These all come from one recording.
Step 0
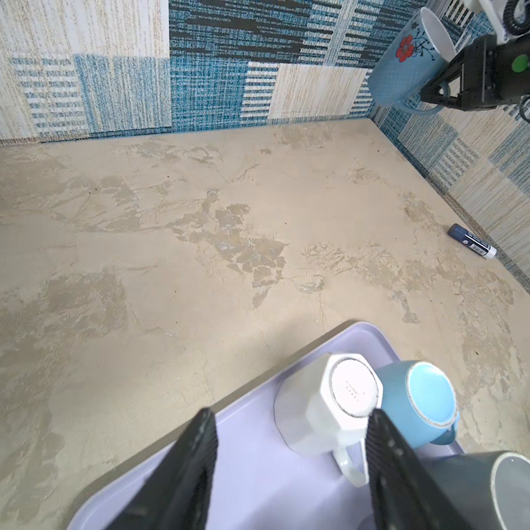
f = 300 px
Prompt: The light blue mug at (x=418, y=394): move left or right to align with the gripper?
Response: left

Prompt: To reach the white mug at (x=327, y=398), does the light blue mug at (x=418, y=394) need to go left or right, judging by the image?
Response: left

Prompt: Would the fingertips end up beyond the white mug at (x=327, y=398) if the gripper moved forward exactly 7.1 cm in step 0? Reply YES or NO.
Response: NO

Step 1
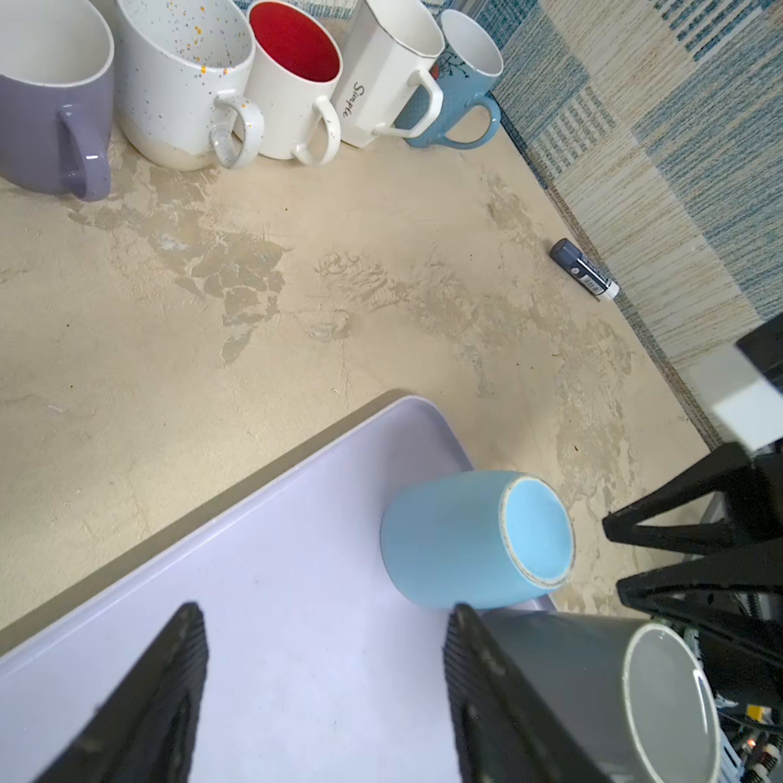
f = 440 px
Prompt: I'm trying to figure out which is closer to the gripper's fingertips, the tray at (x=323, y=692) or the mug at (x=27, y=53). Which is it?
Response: the tray

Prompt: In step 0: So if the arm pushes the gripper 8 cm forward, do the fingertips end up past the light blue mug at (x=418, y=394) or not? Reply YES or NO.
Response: NO

